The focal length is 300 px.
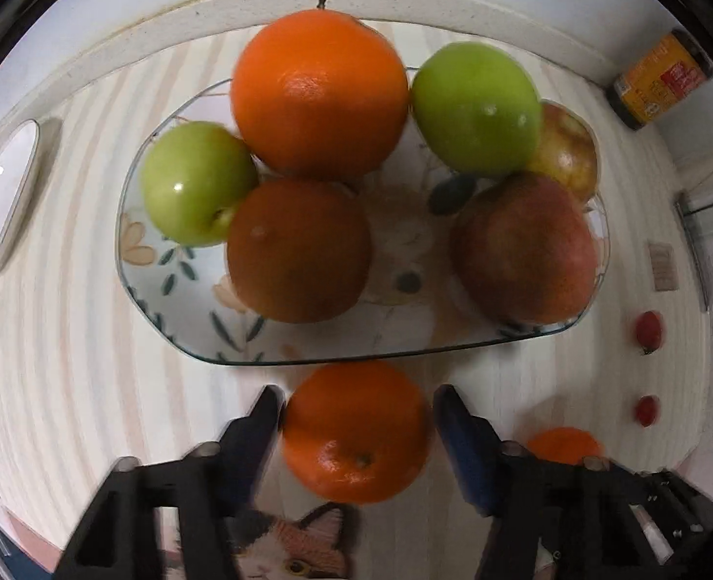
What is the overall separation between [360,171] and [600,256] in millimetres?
147

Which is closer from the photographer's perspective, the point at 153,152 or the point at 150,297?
the point at 153,152

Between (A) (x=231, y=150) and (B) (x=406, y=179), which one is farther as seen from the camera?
(B) (x=406, y=179)

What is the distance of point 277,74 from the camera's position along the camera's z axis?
82mm

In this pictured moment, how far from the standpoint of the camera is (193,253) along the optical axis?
5.26 inches

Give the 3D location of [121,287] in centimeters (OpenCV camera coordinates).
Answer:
(-13.8, -0.4, 13.6)

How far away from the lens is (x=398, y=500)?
13.3 cm

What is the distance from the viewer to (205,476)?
0.058 meters

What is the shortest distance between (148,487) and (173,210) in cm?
9.4

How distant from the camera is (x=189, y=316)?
11.9cm

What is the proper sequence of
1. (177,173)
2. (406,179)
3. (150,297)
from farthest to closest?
(406,179)
(150,297)
(177,173)

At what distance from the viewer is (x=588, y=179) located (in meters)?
0.108

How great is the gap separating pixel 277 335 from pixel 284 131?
0.081m

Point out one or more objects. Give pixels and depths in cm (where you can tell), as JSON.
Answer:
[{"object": "white dish", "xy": [2, 199]}, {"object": "orange", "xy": [356, 431], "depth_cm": 9.5}, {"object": "flowered plate", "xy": [185, 282], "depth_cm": 12.8}, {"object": "jar", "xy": [658, 84]}]

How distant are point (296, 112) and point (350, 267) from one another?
0.187 ft

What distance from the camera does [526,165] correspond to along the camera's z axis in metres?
0.103

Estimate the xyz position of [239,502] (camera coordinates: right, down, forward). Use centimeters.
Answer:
(-3.0, 5.3, 5.8)

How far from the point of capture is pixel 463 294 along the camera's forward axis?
0.139 metres
